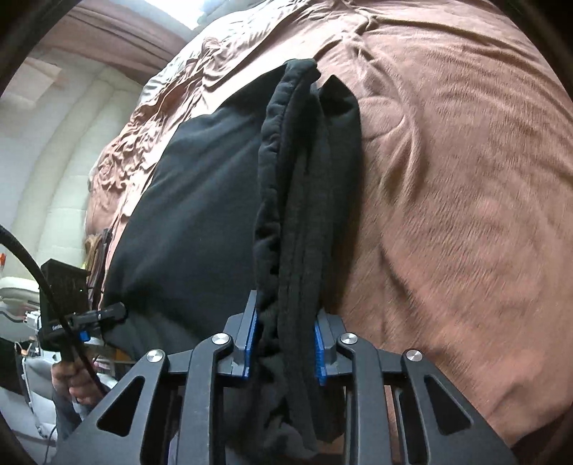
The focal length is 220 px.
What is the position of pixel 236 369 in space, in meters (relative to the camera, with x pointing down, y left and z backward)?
(0.043, 0.016, -0.065)

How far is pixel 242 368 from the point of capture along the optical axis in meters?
0.065

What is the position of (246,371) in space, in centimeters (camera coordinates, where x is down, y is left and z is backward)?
(4.3, 1.3, -6.4)

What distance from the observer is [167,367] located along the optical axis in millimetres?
59

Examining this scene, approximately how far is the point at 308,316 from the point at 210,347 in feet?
0.144

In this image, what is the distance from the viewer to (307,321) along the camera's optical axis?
0.093 metres

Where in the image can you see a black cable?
[39,279]

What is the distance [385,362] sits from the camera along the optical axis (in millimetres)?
63

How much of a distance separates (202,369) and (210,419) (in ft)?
0.066

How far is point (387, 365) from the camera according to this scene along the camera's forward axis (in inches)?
2.43

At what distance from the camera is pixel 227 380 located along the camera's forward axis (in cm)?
6.2

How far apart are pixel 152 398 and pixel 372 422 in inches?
2.31

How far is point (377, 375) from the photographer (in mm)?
55

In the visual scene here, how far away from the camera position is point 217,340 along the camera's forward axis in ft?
0.241
